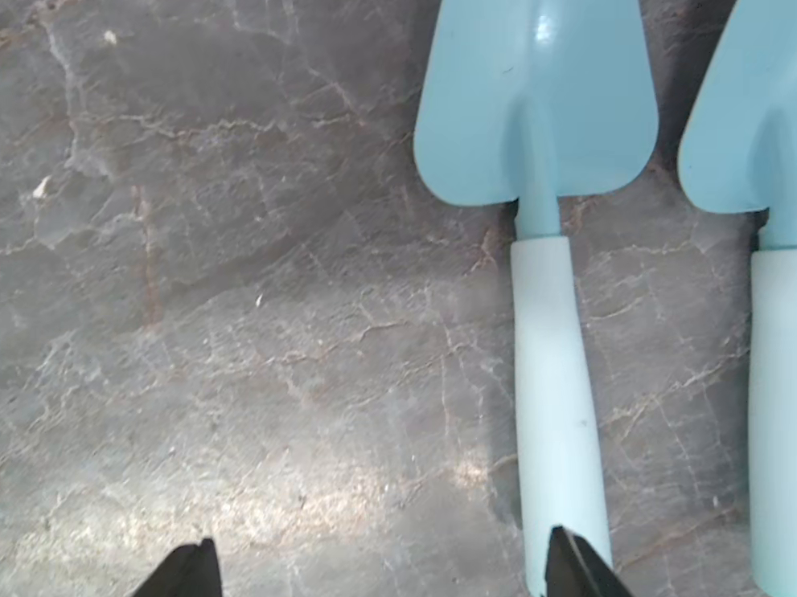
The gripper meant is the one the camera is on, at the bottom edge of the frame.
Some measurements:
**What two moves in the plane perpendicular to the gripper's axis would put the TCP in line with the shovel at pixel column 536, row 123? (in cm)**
Right by 4.8 centimetres / up by 5.5 centimetres.

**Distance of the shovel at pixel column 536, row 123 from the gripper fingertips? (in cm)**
Approximately 12.6 centimetres.

